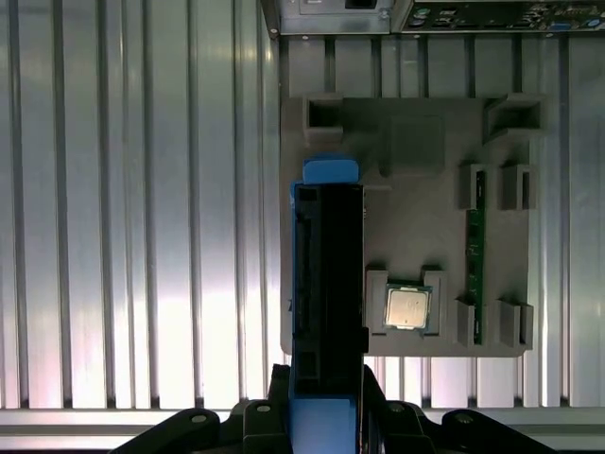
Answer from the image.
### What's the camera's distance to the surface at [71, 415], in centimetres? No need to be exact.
Roughly 33 cm.

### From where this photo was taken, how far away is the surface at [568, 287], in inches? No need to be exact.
Roughly 13 in.

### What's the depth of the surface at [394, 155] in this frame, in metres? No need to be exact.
Roughly 0.18 m.

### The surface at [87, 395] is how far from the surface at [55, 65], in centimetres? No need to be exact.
Roughly 29 cm.

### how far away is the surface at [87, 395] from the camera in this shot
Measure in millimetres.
Roughly 331 mm.

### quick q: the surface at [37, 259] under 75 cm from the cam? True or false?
True.

